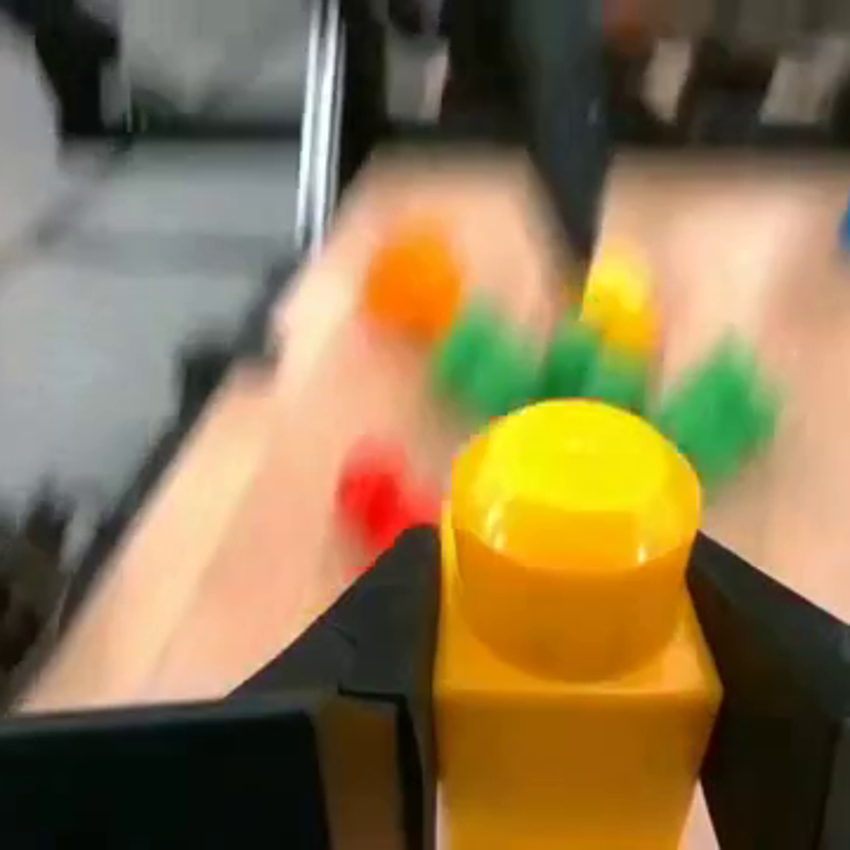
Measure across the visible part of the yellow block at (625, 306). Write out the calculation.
Physical size ≈ 3.7 cm
Edges: (582, 306), (655, 306)
Size in the image = 655 − 582 = 73 px
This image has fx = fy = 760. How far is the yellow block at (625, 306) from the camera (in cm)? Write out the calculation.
Depth = focal length × physical size / size in the image = 760 × 3.7 / 73 = 38.5 cm
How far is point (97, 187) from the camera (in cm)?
220.9
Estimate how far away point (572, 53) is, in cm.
14.5
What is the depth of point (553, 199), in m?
0.144
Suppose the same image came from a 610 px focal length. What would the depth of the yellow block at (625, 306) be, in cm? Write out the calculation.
Depth = focal length × physical size / size in the image = 610 × 3.7 / 73 = 30.9 cm
